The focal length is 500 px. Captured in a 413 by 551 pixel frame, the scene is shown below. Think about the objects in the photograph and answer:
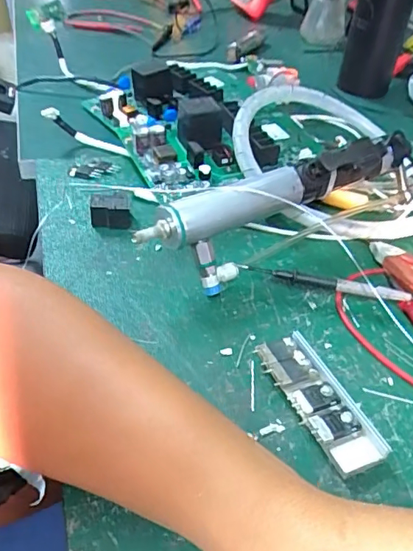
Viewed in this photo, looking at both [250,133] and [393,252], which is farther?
[250,133]

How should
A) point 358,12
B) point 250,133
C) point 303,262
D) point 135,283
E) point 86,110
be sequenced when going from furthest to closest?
point 358,12, point 86,110, point 250,133, point 303,262, point 135,283

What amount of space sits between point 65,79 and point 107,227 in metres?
0.32

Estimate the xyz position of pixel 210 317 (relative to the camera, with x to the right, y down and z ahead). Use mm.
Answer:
(3, 31, 357)

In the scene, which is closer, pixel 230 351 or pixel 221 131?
pixel 230 351

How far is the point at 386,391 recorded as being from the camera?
31.8 cm

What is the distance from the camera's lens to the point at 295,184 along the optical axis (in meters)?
0.39

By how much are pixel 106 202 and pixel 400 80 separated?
0.56 metres

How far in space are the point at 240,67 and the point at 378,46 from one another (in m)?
0.19

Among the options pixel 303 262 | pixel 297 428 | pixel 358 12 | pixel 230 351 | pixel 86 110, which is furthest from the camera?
pixel 358 12

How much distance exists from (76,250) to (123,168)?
0.14 metres

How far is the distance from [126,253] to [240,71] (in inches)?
18.38

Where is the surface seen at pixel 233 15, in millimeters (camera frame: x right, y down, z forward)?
(55, -512, 1043)

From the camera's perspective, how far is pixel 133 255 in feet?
1.32

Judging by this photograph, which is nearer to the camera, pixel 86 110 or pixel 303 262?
pixel 303 262

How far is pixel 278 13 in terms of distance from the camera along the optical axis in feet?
3.56

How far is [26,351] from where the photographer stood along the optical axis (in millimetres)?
237

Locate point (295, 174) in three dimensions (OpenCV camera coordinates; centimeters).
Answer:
(6.9, -7.7, 39.5)

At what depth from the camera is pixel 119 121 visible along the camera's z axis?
0.56 m

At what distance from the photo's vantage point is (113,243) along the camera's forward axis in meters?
0.41

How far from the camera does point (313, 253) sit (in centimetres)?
42.4

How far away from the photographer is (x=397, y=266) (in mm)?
410

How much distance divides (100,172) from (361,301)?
0.27 metres
